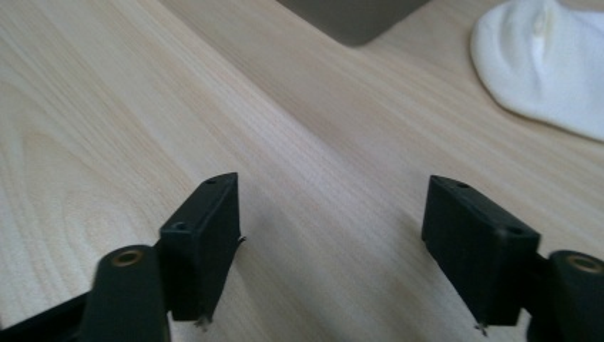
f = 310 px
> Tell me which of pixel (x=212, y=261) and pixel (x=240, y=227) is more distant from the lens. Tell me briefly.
That would be pixel (x=240, y=227).
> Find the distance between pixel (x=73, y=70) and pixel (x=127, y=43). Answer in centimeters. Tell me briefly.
approx 2.8 cm
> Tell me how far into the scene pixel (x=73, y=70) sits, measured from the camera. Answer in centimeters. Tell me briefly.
It's about 14.4 cm away.
